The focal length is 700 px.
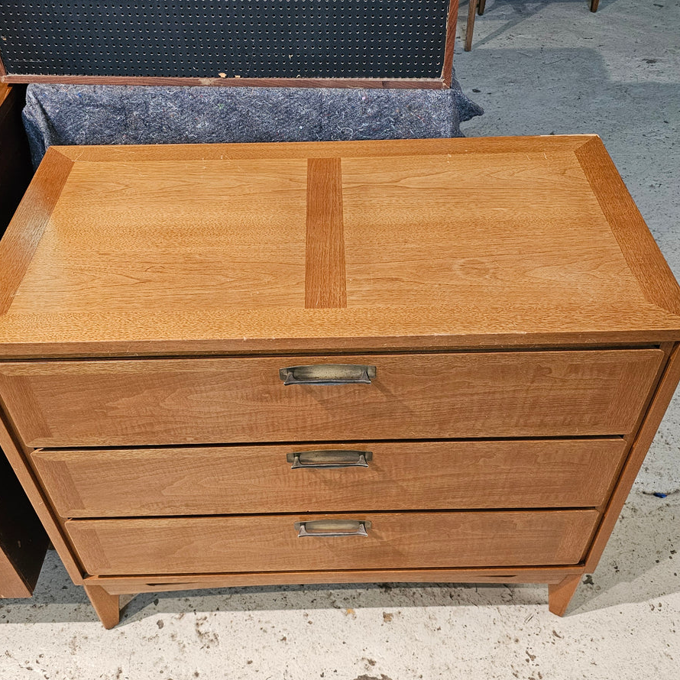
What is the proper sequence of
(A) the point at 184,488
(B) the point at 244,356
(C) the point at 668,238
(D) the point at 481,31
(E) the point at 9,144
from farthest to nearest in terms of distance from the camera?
(D) the point at 481,31
(C) the point at 668,238
(E) the point at 9,144
(A) the point at 184,488
(B) the point at 244,356

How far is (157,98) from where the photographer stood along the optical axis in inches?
53.2

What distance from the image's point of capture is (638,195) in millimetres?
2412

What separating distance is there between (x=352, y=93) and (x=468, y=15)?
2.17 metres

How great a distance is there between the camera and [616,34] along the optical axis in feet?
11.1

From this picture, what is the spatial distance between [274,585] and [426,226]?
843 mm

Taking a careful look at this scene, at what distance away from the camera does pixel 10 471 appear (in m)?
1.32

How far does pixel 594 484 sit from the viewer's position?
114 cm

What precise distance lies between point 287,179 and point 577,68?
7.88ft

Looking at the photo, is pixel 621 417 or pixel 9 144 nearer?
pixel 621 417

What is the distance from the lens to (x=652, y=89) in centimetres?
296

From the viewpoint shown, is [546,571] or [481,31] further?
[481,31]

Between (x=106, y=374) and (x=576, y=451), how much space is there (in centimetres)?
71

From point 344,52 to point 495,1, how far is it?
109 inches

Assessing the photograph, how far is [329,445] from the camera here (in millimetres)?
1074

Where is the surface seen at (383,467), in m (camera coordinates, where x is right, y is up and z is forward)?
(0.07, -0.20, 1.11)

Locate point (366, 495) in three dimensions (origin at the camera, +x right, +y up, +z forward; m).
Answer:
(0.04, -0.26, 1.16)

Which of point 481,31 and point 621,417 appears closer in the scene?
point 621,417

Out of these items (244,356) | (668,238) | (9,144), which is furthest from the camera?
(668,238)

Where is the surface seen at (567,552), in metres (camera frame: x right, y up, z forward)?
(0.41, -0.39, 1.27)

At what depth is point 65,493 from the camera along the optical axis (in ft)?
3.66

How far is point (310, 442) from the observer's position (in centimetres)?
107

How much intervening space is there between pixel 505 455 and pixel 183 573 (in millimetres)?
632
